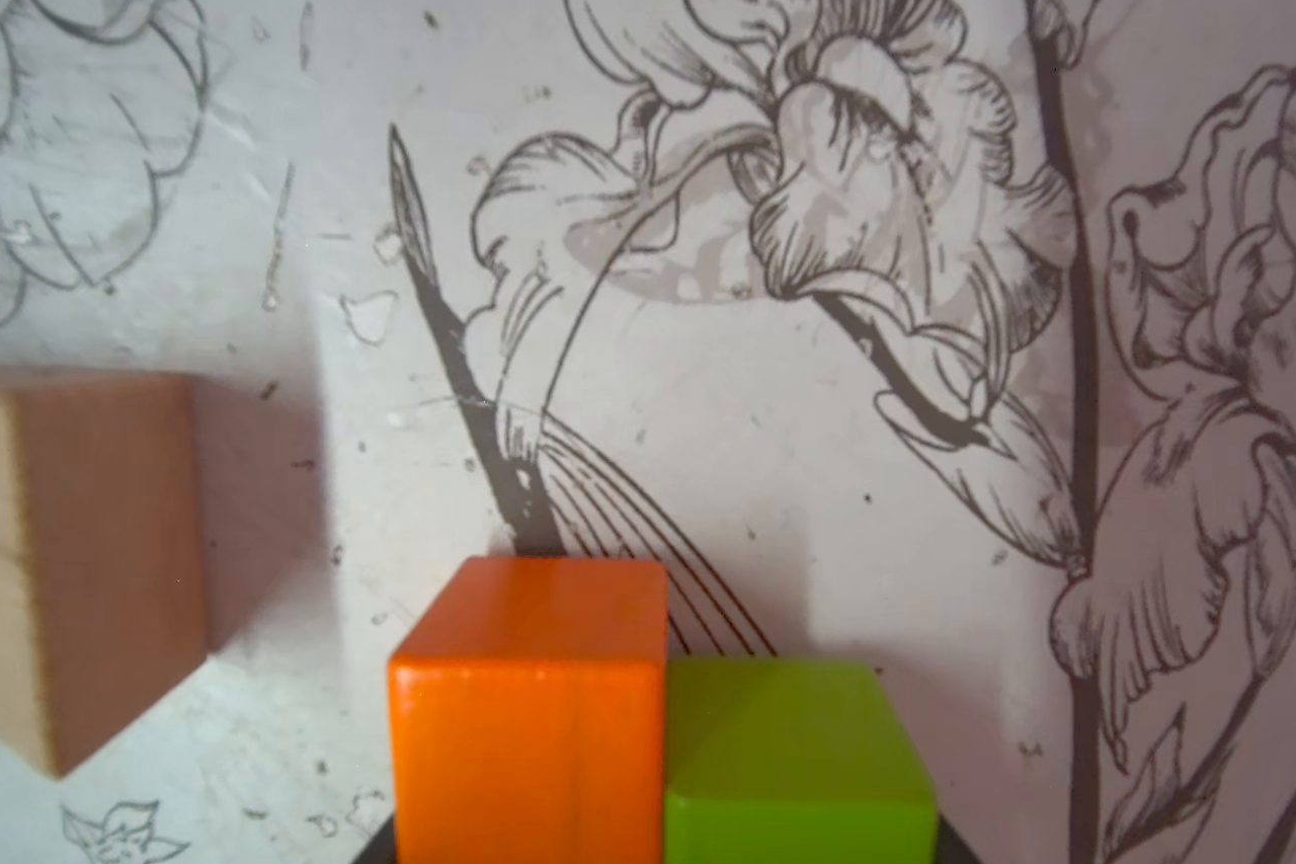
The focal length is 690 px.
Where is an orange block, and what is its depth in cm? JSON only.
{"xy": [525, 677], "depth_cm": 7.3}
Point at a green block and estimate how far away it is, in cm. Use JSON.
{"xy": [802, 820], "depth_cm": 7.7}
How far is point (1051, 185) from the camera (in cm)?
10.2
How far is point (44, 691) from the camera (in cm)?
7.4
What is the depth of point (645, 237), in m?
0.099
